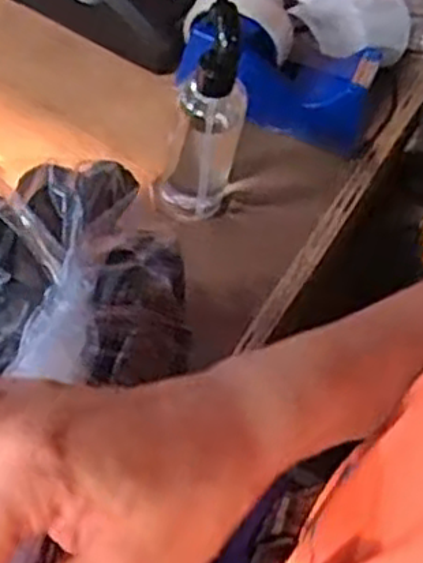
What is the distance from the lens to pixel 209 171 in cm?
66.1

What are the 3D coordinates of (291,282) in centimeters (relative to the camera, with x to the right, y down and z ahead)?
(5.9, 0.0, 66.4)

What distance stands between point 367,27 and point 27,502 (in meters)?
0.58

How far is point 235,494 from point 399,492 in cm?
4.8

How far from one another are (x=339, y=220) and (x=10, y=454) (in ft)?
1.67

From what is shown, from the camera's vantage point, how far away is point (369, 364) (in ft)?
0.99

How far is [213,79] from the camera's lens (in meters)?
0.56

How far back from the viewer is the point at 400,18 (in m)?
0.73

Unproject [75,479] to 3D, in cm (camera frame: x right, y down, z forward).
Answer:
(-3.7, 5.3, 23.7)

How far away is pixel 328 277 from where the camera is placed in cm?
109.3

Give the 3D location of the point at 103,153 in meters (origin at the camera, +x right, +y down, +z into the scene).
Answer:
(-0.092, -0.109, 0.723)

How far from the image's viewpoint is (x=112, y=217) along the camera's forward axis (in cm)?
37.4

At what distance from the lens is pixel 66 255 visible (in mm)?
352

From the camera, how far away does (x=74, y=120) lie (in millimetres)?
737

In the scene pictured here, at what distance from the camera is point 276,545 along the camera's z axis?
0.47m

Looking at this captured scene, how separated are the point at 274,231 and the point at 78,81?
0.22m
